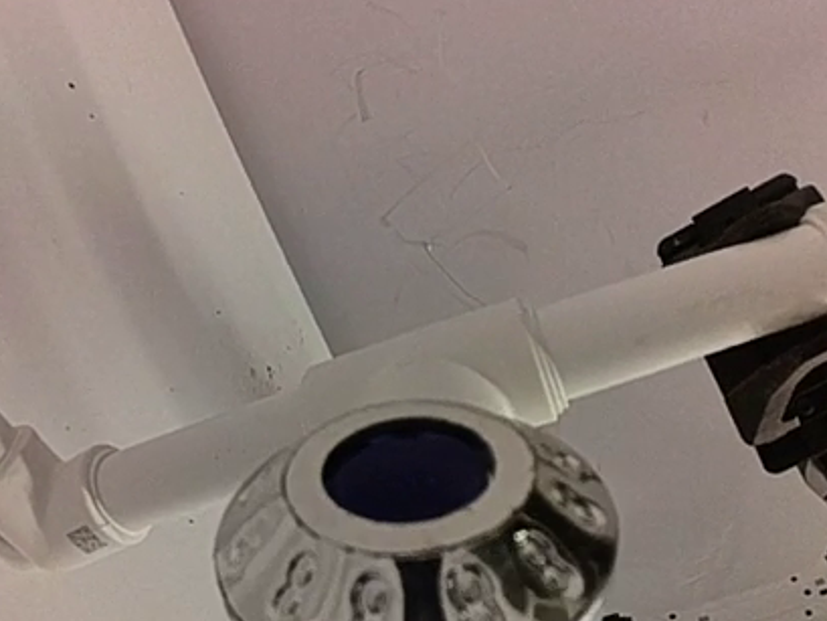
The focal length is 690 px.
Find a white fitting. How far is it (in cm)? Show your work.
Pixel: (617, 334)
Edges: (678, 266), (707, 354)
Span in the image = sqrt((707 - 678)**2 + (354 - 266)**2) = 93 px
True span ~ 2.3 cm
Distance from the camera = focal length * true span / span in the image = 690 * 2.3 / 93 = 17.1 cm
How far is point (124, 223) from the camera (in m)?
0.34
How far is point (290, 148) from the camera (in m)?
0.54
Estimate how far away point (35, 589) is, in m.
0.21
